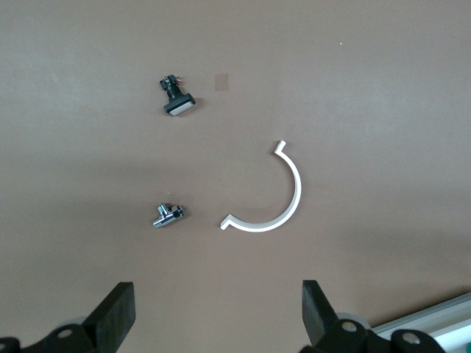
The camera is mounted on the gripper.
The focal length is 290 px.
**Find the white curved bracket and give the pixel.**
<296, 193>

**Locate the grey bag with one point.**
no grey bag in view

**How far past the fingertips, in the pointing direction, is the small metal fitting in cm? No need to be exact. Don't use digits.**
thirty-five centimetres

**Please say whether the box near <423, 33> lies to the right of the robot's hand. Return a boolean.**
not found

